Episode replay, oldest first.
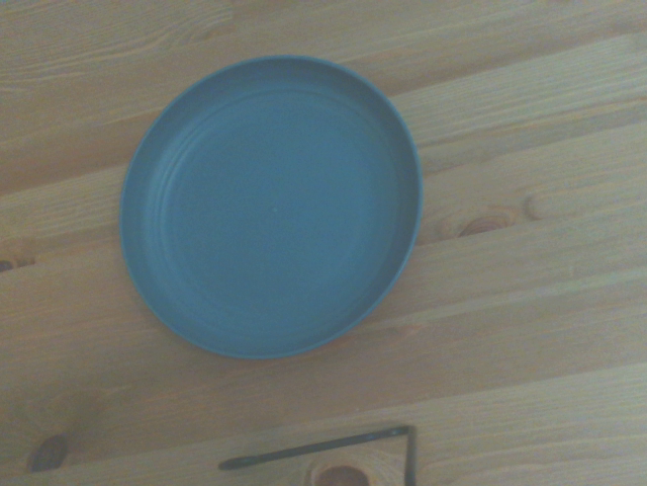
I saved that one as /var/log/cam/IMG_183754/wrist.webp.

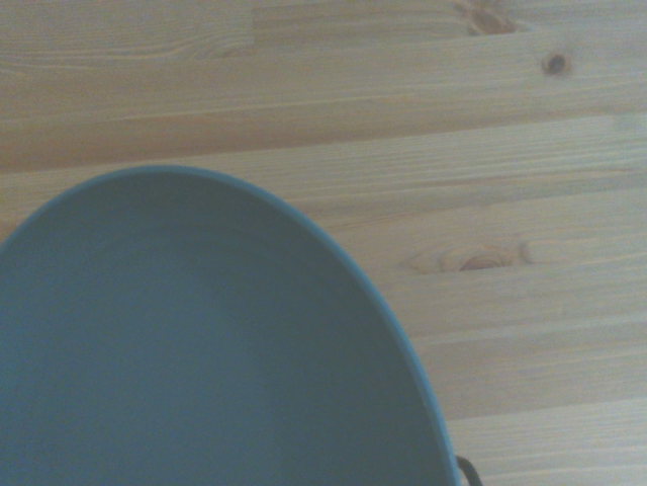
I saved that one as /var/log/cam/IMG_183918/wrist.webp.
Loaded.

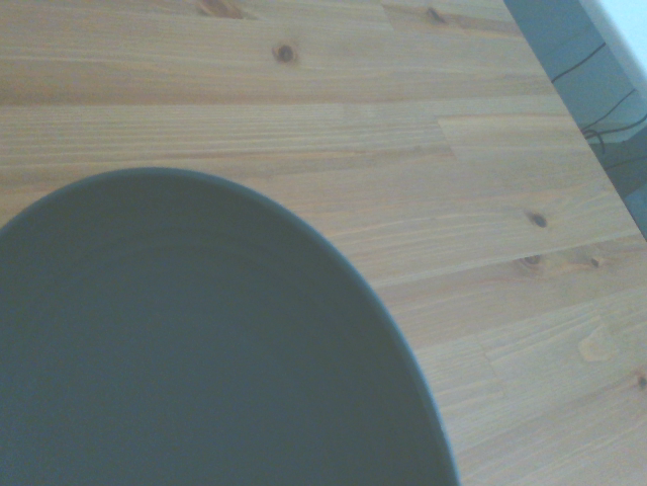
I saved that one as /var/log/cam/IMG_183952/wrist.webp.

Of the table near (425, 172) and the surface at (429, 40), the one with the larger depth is the surface at (429, 40).
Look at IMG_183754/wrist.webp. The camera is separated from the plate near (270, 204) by 41 cm.
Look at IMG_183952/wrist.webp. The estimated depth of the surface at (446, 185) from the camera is 49 cm.
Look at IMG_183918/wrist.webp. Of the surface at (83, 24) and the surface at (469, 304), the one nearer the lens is the surface at (469, 304).
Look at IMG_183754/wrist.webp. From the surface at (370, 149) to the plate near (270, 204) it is 7 cm.
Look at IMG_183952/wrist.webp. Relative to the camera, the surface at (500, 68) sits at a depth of 62 cm.
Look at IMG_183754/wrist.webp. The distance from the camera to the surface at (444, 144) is 40 cm.
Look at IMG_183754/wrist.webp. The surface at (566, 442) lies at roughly 34 cm from the camera.
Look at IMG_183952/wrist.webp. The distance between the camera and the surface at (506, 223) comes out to 50 cm.
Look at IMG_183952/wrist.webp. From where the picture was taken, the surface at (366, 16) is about 55 cm away.
